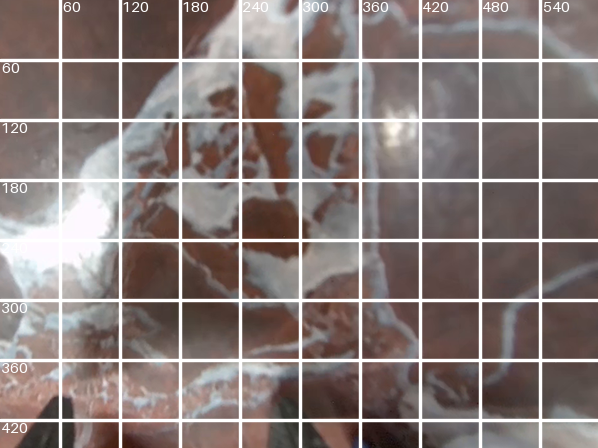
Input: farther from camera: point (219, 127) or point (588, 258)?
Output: point (588, 258)
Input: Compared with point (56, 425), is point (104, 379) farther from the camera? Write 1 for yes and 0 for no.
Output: 1
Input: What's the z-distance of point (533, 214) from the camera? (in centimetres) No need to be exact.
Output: about 8 cm
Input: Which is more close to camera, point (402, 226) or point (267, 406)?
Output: point (402, 226)
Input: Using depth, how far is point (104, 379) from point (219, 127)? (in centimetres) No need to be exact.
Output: about 7 cm
